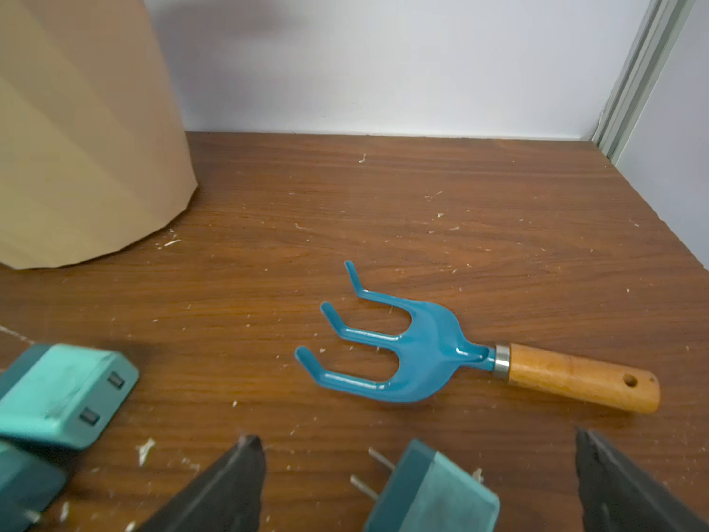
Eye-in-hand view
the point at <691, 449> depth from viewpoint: 5.8 inches
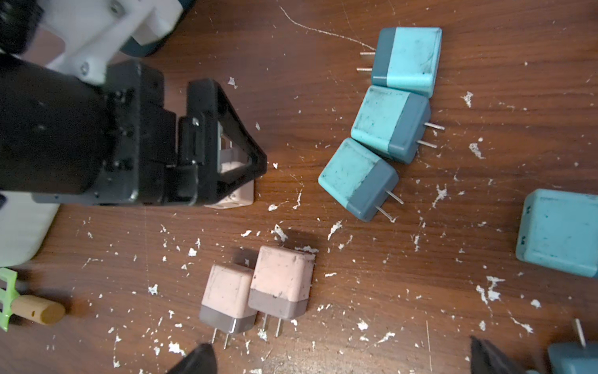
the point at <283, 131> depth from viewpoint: 10.2 inches
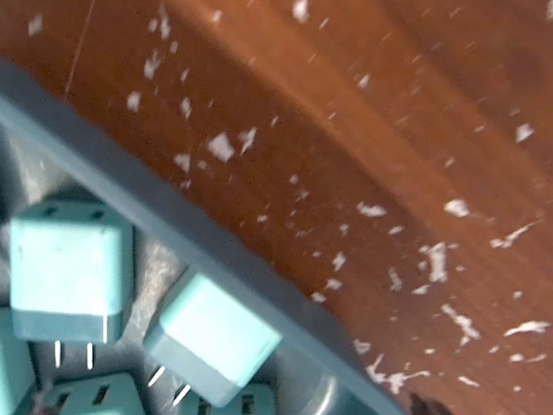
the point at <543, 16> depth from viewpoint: 6.8 inches
